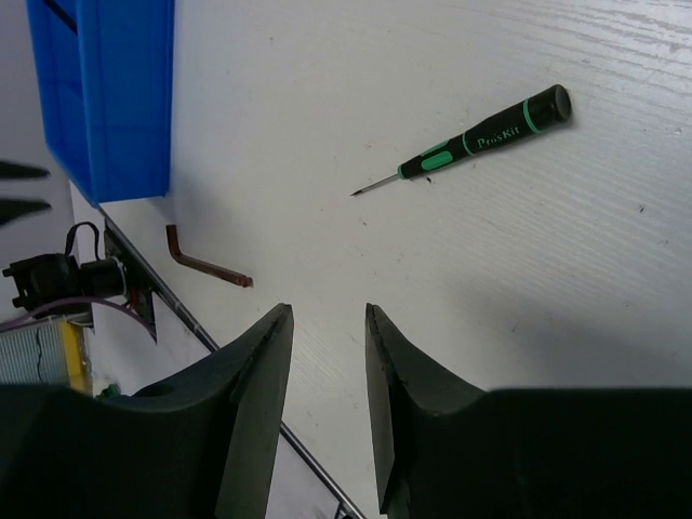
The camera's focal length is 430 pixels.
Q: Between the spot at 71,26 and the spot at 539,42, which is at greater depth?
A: The spot at 71,26.
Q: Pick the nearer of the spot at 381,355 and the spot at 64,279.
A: The spot at 381,355.
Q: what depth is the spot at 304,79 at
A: 30.8 cm.
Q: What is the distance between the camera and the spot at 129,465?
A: 4.5 cm.
